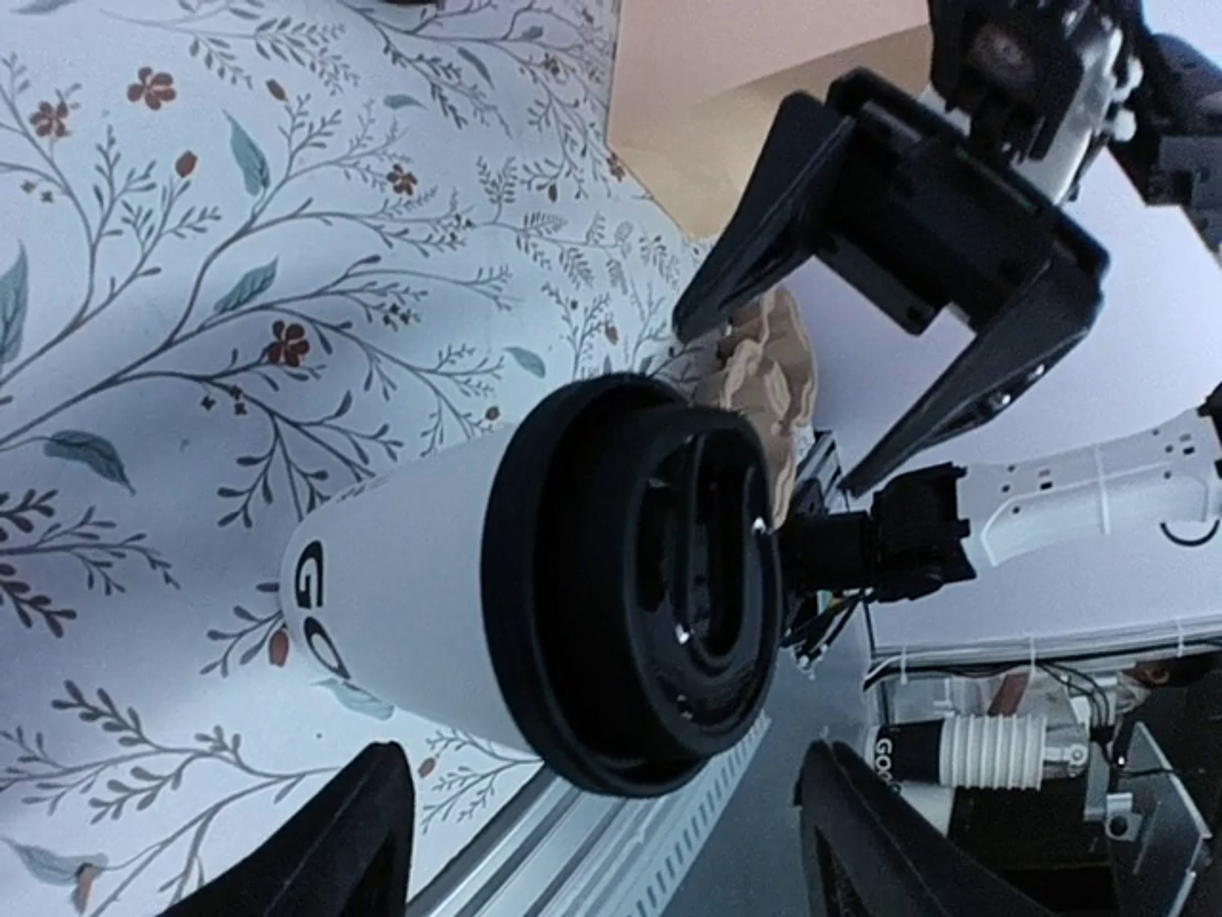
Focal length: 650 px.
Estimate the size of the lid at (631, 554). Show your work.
Actual size ~ 7.9 cm
Endpoints: (631, 377), (631, 795)
Size in pixels = 795 - 377 = 418 px
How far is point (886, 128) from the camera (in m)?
0.168
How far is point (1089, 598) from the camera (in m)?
0.577
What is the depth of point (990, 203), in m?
0.150
